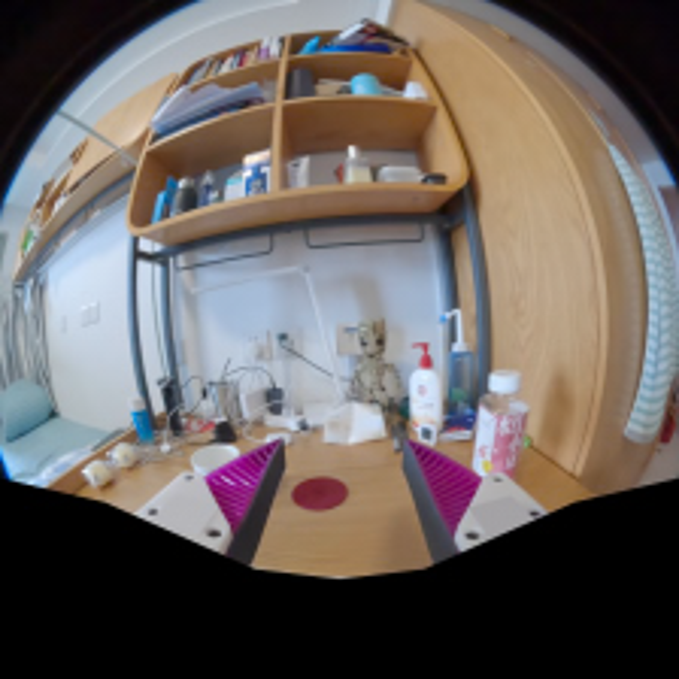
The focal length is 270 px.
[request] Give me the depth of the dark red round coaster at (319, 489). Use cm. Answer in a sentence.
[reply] The dark red round coaster at (319, 489) appears at a camera distance of 37.1 cm.
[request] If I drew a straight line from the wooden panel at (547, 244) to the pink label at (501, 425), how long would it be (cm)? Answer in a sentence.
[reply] The wooden panel at (547, 244) and the pink label at (501, 425) are 30.5 cm apart.
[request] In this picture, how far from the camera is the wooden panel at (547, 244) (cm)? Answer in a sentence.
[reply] The wooden panel at (547, 244) lies at roughly 30.7 cm from the camera.
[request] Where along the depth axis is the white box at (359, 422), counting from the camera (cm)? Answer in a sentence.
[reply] The estimated depth of the white box at (359, 422) from the camera is 52.7 cm.
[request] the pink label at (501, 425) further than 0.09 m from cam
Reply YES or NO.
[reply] YES
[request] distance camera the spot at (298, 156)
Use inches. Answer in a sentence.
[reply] The estimated depth of the spot at (298, 156) from the camera is 26.6 in.
